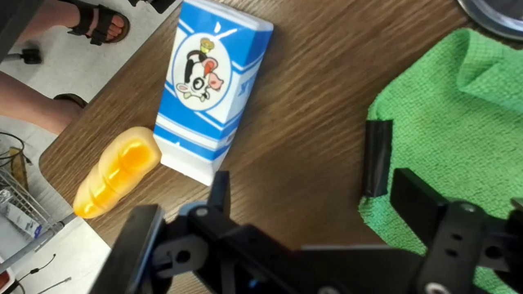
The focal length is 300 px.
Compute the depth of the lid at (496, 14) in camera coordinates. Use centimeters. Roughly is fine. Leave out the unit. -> 15
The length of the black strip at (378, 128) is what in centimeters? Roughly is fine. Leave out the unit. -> 5
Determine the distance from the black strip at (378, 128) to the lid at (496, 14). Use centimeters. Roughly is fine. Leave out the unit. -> 8
